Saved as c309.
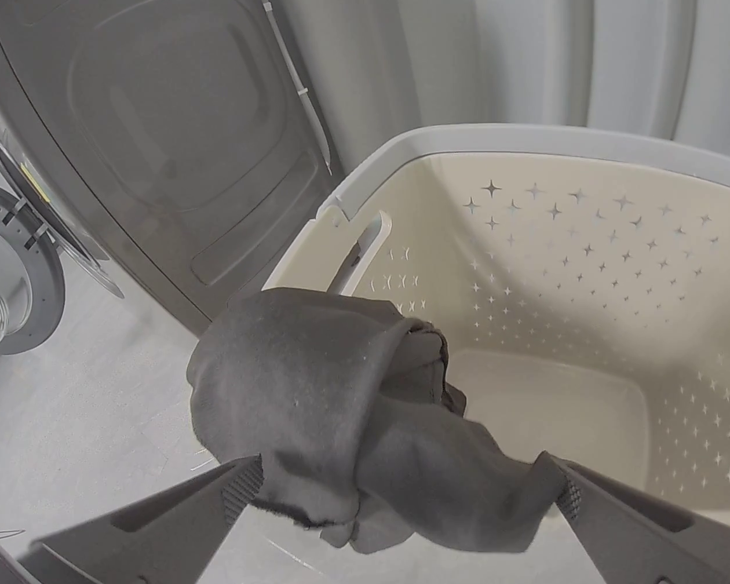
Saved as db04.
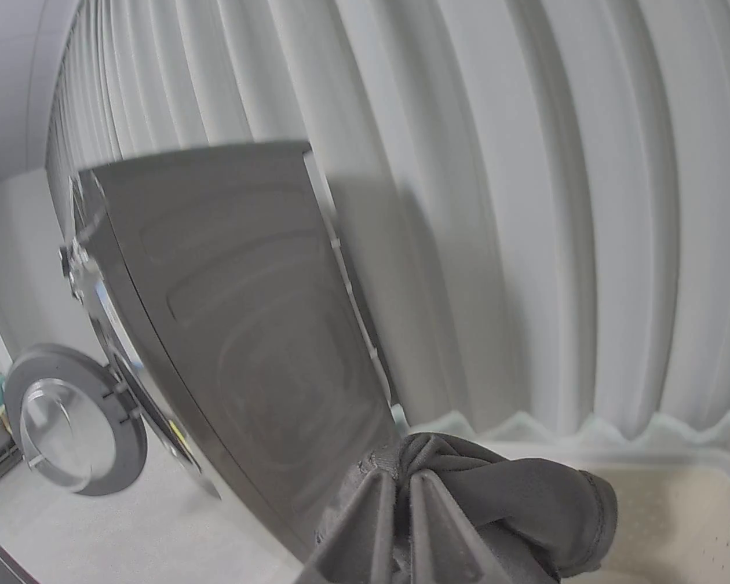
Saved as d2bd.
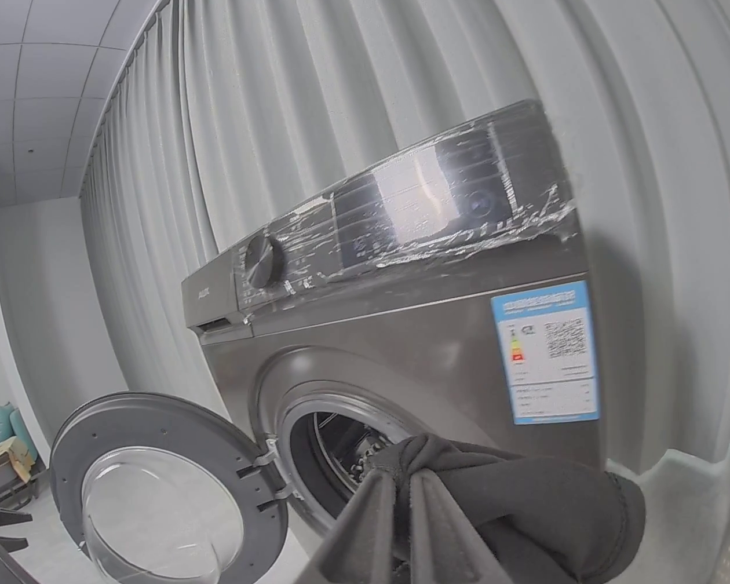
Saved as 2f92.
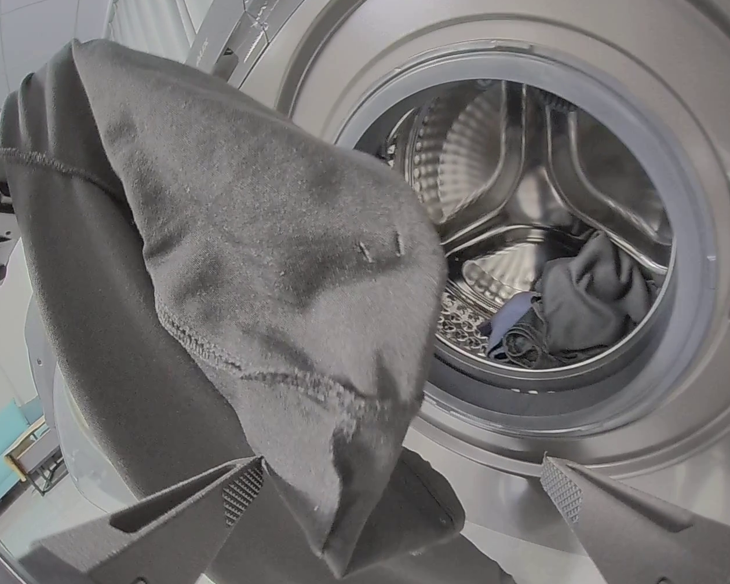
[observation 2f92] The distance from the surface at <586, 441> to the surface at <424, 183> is 46.5 centimetres.
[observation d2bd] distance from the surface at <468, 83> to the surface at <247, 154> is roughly 83.1 centimetres
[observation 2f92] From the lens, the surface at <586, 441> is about 20.7 centimetres away.
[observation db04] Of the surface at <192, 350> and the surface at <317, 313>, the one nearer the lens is the surface at <192, 350>.
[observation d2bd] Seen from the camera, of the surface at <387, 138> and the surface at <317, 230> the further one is the surface at <387, 138>.
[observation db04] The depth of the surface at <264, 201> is 47.5 centimetres.
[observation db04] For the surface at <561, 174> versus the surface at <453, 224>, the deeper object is the surface at <453, 224>.
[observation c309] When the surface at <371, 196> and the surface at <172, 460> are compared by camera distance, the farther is the surface at <172, 460>.
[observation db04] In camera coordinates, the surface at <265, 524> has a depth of 39.1 centimetres.
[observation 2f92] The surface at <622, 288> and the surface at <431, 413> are 27.1 centimetres apart.
